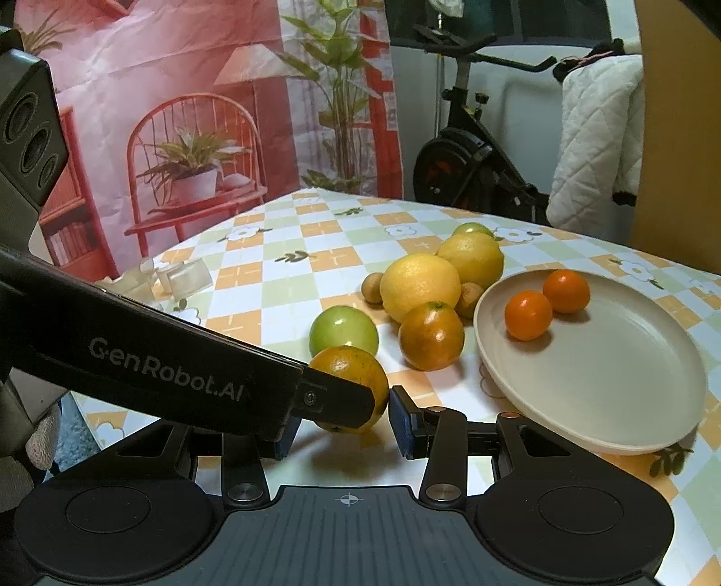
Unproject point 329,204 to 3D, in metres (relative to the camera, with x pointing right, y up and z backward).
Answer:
(-0.033, 0.192, -0.569)

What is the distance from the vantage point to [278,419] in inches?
3.06

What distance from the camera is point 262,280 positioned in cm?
35.3

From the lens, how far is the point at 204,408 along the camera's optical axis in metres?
0.07

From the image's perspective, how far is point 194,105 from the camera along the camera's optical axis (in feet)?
2.48

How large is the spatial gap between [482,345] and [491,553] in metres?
0.18

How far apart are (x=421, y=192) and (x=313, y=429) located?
1458 mm

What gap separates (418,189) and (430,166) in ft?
0.50

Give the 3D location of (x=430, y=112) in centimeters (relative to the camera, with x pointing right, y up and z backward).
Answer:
(41.3, 100.8, -142.9)

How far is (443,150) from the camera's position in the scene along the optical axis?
1218 millimetres

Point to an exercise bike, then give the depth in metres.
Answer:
(468, 167), 1.121 metres

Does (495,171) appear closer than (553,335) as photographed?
No

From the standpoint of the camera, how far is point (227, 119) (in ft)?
2.71

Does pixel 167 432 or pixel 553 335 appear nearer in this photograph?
pixel 167 432

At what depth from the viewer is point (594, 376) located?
185 mm

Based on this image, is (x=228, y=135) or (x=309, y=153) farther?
(x=309, y=153)

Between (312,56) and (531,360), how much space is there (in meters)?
1.07

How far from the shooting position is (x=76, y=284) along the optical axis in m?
0.04
